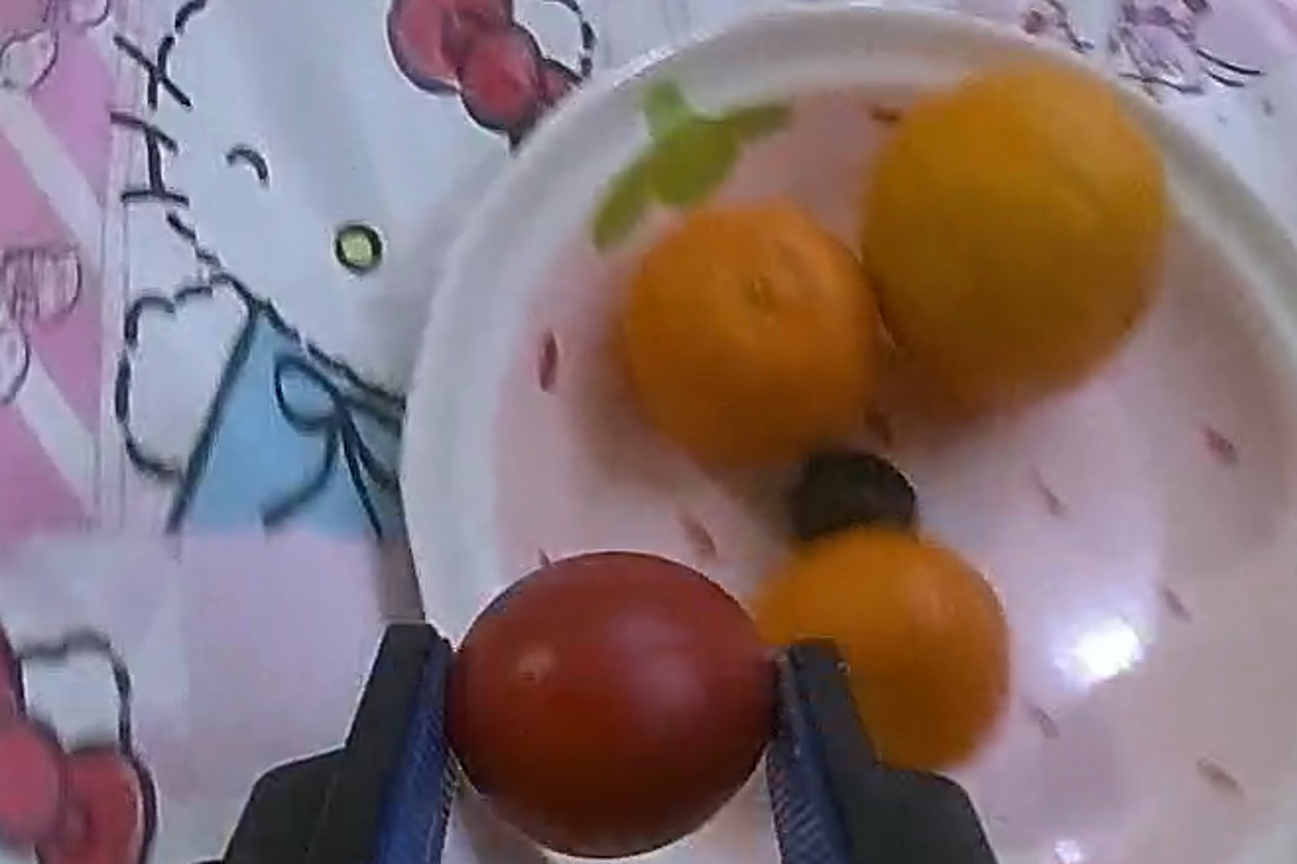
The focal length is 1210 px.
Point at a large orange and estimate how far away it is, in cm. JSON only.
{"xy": [1014, 239], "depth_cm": 19.2}
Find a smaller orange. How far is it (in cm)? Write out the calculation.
Position in the image: (752, 331)
Edges: (625, 400), (866, 276)
Size in pixels = √((866 - 625)² + (400 - 276)²) = 271 px
Physical size ≈ 4.6 cm
Depth = focal length · physical size / size in pixels = 1210 · 4.6 / 271 = 20.5 cm
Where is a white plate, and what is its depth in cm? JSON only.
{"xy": [1286, 831], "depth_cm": 18.7}
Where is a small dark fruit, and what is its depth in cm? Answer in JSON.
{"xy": [851, 494], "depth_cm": 20.1}
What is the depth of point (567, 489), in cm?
20.3
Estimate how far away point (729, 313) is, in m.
0.196
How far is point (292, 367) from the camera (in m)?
0.192
